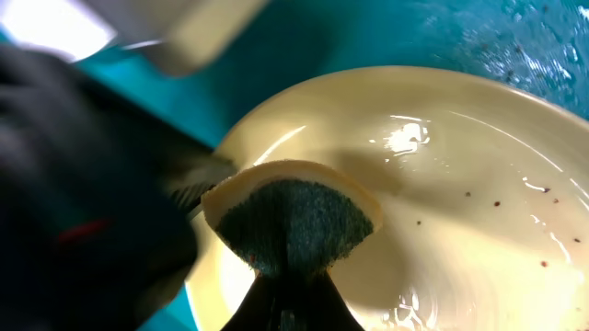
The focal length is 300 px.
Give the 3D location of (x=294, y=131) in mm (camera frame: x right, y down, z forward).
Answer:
(1, -14, 131)

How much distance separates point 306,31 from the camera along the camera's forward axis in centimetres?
12.4

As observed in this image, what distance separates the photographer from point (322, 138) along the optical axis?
0.417 ft

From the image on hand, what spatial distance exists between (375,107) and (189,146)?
7.0 cm

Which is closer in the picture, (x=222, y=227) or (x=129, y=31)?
(x=222, y=227)

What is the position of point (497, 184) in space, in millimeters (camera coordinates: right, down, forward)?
(73, 7, 105)

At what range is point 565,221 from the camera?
0.099 m

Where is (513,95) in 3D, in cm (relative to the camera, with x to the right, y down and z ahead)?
(7.1, -2.2, 9.5)

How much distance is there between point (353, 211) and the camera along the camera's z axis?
0.084 meters

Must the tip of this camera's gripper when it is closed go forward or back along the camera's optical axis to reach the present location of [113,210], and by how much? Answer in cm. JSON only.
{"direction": "back", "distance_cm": 4.7}

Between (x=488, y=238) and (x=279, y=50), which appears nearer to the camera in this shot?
(x=488, y=238)

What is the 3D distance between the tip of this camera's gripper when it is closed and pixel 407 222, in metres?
0.054

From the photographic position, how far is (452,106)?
10.5 cm

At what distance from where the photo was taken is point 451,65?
0.341ft

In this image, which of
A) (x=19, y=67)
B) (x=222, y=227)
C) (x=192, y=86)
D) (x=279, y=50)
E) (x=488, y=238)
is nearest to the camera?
(x=19, y=67)

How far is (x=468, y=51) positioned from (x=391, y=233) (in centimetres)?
7.3

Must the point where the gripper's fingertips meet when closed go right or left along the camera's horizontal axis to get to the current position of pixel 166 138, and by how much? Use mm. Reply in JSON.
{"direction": "left", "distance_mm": 37}

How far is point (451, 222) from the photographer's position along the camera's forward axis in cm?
11.4

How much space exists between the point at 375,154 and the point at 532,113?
0.052 metres

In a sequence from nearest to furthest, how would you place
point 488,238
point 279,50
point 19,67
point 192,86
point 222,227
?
point 19,67, point 222,227, point 488,238, point 279,50, point 192,86

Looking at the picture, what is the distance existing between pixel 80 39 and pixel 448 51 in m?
0.198

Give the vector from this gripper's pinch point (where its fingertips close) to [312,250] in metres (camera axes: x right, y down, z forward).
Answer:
(0.005, -0.013, -0.018)

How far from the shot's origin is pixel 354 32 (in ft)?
0.381

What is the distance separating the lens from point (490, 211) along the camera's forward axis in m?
0.107

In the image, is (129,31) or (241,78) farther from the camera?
(129,31)

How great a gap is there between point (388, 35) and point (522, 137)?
0.191ft

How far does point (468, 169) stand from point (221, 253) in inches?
4.71
